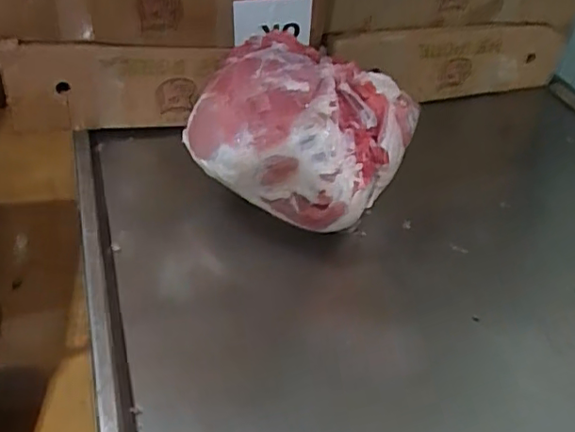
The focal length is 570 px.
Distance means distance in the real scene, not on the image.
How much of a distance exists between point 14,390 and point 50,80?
40.71 inches

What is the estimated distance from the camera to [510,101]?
126.1 cm

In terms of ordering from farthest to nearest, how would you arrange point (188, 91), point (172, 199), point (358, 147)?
point (172, 199), point (188, 91), point (358, 147)

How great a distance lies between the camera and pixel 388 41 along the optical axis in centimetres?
112.3

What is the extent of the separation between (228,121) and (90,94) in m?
0.303

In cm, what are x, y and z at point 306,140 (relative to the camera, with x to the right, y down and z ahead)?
(2.8, -11.1, 83.7)

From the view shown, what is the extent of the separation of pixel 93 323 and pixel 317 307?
0.527 metres

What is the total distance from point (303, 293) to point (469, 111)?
535 mm

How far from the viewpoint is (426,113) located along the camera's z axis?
1.178 meters

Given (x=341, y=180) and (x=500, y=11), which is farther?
(x=500, y=11)

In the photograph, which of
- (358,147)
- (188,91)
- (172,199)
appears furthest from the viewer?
(172,199)

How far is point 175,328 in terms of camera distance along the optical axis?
1.431 metres

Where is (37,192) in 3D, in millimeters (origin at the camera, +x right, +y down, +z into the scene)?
(-935, -86, 2143)

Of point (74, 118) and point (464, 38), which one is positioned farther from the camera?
point (464, 38)

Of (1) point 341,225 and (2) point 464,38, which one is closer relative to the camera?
(1) point 341,225

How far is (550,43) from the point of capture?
3.895ft

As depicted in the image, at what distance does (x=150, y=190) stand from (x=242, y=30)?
1.219 feet

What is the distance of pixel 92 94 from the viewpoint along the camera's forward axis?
1.004m

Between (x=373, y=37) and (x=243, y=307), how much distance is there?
614mm

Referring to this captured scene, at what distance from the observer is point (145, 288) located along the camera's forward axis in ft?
4.577

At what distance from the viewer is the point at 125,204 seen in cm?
115.8

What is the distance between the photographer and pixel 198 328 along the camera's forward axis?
53.92 inches

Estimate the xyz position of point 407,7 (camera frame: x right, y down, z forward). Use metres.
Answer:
(0.235, -0.408, 1.122)
